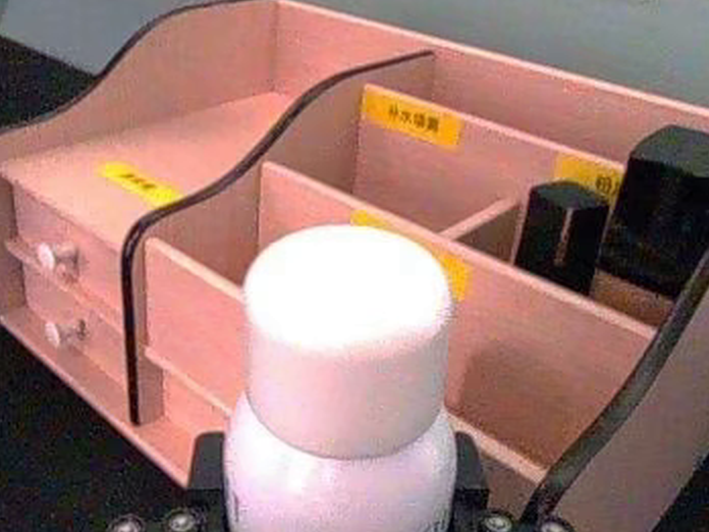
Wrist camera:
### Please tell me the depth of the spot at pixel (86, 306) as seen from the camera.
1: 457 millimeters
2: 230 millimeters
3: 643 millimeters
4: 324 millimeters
4

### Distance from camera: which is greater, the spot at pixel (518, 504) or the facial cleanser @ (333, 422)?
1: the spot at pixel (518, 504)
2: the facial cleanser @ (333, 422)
1

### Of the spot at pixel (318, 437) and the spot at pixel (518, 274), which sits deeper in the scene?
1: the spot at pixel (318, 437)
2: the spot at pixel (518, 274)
2

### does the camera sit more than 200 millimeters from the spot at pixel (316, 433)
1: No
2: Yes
1

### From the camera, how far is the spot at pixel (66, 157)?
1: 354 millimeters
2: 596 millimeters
1

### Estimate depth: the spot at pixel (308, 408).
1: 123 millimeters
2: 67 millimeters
1

